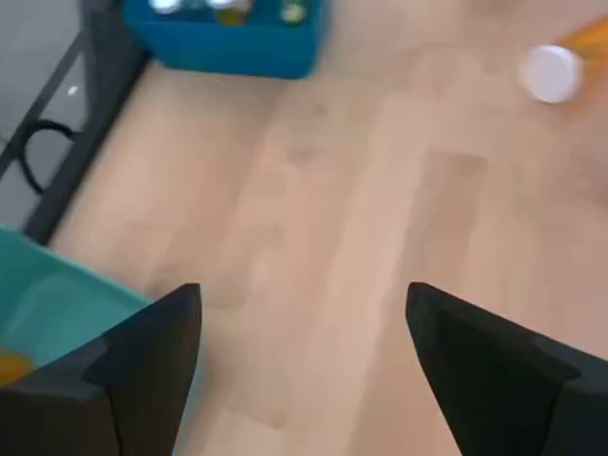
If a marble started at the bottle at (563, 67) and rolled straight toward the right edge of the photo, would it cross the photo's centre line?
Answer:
no
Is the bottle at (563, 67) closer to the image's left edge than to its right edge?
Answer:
no
